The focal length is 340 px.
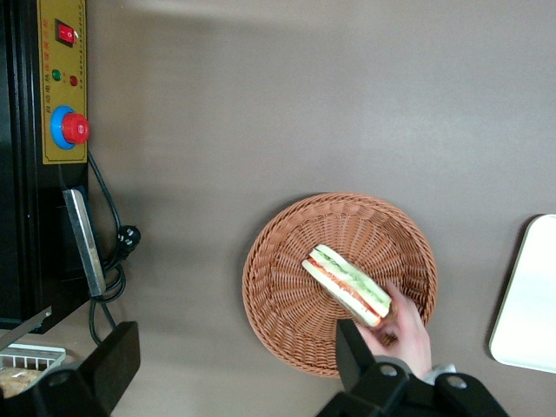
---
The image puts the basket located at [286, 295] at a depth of 0.56 metres.
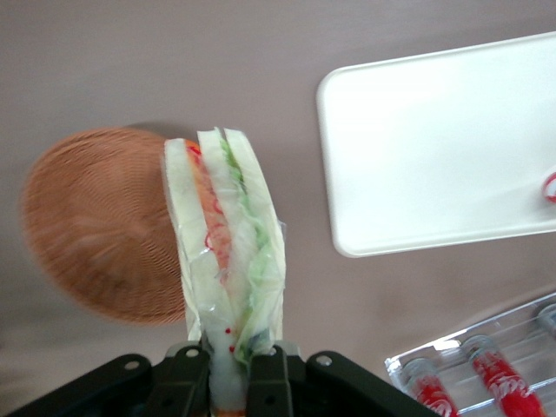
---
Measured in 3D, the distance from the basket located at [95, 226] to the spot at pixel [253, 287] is 0.46 metres.
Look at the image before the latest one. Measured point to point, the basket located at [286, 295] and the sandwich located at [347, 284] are 0.12 metres apart.
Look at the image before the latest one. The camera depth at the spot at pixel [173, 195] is 0.54 metres.
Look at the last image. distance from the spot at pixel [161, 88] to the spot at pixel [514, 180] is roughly 0.50 metres
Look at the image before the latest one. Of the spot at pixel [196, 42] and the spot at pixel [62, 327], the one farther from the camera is the spot at pixel [62, 327].
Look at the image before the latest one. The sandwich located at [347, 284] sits 0.48 metres from the camera.
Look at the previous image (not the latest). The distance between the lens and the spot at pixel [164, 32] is 0.50 metres.
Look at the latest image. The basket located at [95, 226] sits 0.50 metres from the camera.
